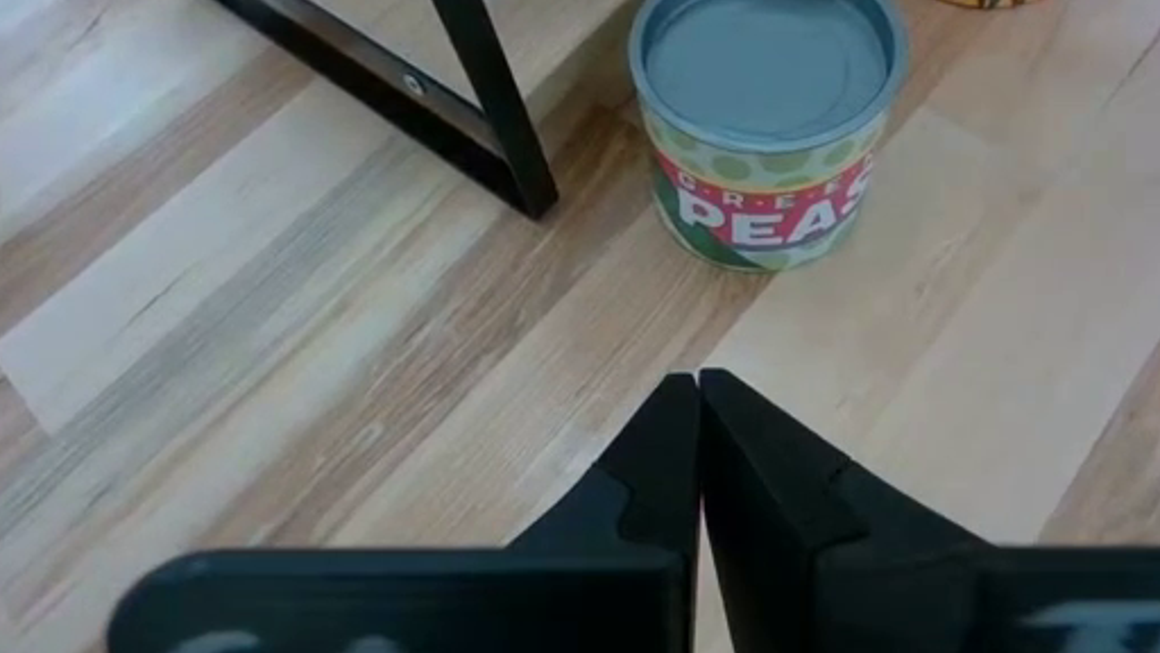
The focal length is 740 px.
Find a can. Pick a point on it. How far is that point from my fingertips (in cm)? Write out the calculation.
Where the fingertips would meet: at (693, 405), depth: about 11.0 cm
Can: at (766, 39), depth: about 18.0 cm
Forward = object depth - fingertip depth = 18.0 - 11.0 = 7.0 cm
Right of the fingertips: about 2.5 cm
Down from the fingertips: about -7.7 cm
Total distance = sqrt(forward^2 + right^2 + down^2) = sqrt(7.0^2 + 2.5^2 + (-7.7)^2) = 10.7 cm
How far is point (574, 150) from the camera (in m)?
0.23
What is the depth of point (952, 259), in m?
0.20
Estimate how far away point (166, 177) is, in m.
0.25
